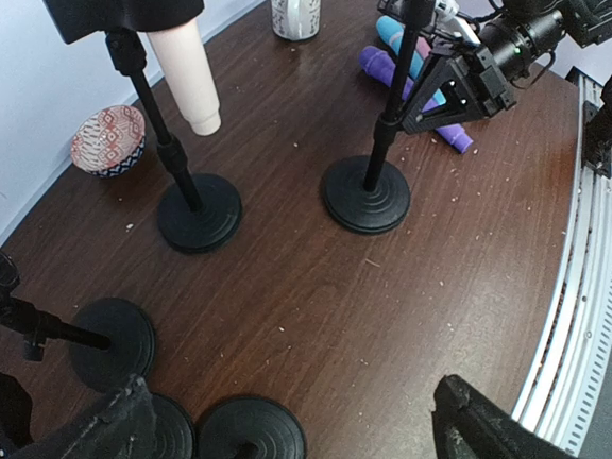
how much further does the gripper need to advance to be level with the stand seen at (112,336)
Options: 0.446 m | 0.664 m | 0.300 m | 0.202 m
0.202 m
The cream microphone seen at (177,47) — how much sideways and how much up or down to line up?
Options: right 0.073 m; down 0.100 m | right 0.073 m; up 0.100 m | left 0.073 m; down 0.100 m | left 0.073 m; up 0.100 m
left 0.073 m; up 0.100 m
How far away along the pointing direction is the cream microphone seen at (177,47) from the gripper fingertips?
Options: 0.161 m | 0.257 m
0.161 m
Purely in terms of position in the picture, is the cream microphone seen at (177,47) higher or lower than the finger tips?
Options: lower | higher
higher
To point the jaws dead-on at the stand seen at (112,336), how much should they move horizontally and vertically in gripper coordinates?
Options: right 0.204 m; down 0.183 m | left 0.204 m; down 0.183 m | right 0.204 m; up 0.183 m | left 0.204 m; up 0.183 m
left 0.204 m; down 0.183 m
